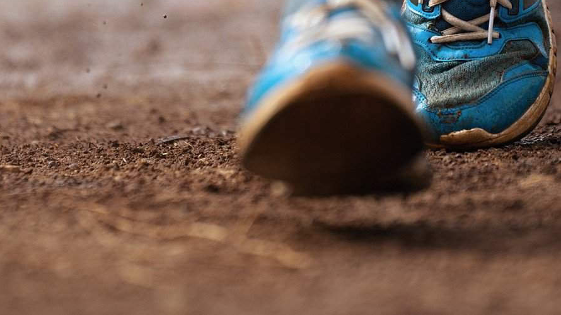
How far is the shoe upper at x=339, y=38 located from the blue running shoe at x=337, y=99? Report lengths in centimetres.
Answer: 4.4 centimeters.
